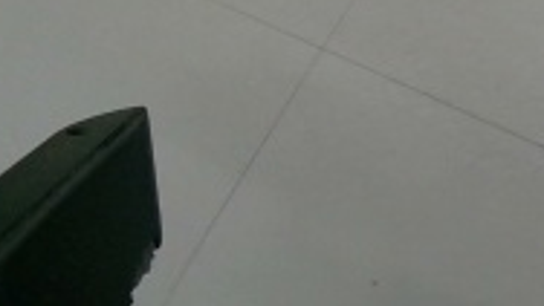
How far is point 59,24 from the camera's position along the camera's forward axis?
0.235 m

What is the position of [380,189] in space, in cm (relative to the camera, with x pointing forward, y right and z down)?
(18.5, 3.2, 1.1)

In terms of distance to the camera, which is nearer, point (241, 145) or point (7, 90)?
point (241, 145)

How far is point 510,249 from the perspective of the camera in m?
0.170

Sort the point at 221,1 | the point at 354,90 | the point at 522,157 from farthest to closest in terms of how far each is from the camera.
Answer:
the point at 221,1 → the point at 354,90 → the point at 522,157

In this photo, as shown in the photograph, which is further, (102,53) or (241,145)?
(102,53)

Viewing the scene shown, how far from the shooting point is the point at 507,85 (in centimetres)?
18.5

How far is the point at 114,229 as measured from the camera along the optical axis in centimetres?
8.4

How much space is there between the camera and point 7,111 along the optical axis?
0.228 metres

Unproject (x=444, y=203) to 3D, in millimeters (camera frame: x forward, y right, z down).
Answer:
(179, 50, 15)

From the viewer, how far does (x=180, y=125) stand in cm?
20.9

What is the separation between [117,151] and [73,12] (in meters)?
0.166

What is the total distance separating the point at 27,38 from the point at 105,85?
38 millimetres

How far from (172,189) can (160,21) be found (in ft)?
0.202

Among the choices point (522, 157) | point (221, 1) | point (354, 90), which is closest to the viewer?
point (522, 157)

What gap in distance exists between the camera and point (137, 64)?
22.2 cm

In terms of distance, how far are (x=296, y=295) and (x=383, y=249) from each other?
0.090 ft

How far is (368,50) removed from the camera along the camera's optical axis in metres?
0.201

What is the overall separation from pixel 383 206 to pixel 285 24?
7.2 cm

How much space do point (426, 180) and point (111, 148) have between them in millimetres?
118

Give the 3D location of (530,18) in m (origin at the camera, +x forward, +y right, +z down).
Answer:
(0.190, 0.083, -0.043)

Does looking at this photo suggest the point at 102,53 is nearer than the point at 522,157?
No

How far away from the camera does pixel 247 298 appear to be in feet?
0.607
